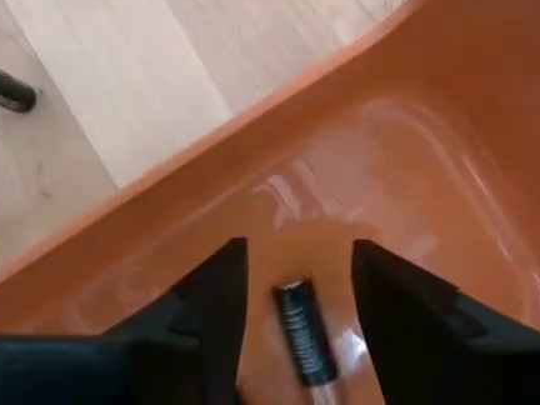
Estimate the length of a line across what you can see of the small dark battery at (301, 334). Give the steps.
Real span ≈ 1.3 cm
Opposite edges: (286, 339), (325, 328)
Span in pixels = √((325 - 286)² + (339 - 328)²) = 41 px
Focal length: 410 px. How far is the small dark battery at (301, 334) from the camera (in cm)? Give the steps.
Depth = focal length · real span / span in pixels = 410 · 1.3 / 41 = 13.0 cm
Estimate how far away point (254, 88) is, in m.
0.135
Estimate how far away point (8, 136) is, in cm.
12.7
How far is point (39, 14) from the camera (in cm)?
12.9
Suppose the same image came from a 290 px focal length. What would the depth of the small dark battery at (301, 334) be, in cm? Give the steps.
Depth = focal length · real span / span in pixels = 290 · 1.3 / 41 = 9.2 cm
